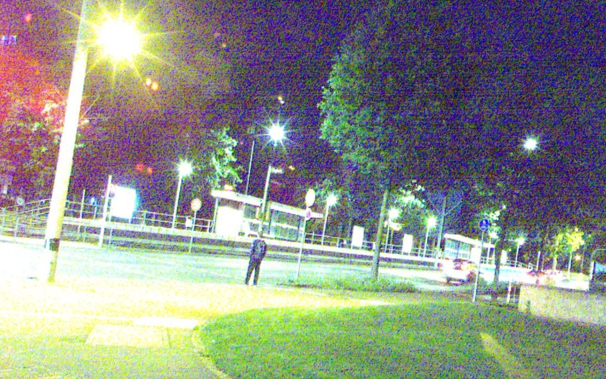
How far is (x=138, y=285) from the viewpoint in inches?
620

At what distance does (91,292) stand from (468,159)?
16426 mm

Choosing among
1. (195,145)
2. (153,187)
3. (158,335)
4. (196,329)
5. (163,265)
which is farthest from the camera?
(153,187)

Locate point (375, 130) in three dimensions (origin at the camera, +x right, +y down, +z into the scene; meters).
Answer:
(2.76, -2.14, 23.37)

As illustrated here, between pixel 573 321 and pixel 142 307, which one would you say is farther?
pixel 142 307

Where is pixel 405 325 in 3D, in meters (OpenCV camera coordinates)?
(1.32, 1.68, 7.71)

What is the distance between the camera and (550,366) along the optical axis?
583 cm

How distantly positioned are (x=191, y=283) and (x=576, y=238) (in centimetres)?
3409

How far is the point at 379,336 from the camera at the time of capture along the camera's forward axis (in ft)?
23.9

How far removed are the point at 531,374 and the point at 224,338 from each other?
4.08 m

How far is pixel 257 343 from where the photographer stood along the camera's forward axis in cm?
757

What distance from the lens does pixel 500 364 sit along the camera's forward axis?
5923 millimetres

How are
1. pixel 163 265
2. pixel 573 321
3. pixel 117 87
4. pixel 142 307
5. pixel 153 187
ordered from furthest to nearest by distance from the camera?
pixel 117 87
pixel 153 187
pixel 163 265
pixel 142 307
pixel 573 321

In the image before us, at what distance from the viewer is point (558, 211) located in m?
40.8

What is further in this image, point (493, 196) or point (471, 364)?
point (493, 196)

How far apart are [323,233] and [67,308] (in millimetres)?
64717

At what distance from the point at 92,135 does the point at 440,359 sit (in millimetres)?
48060

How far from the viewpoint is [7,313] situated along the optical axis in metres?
9.25

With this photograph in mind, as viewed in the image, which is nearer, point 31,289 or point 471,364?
point 471,364

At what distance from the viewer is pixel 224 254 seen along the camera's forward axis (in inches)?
1478

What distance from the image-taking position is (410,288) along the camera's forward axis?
24573 mm

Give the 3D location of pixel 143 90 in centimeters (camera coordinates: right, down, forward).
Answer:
(-1859, -1104, 7645)

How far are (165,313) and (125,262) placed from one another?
13.8 m
